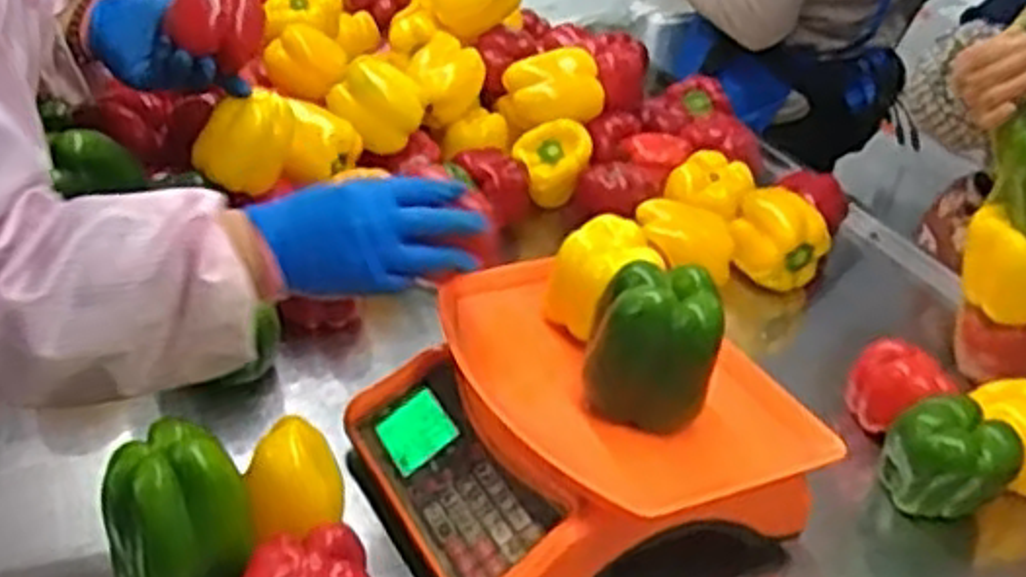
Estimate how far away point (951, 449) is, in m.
0.87
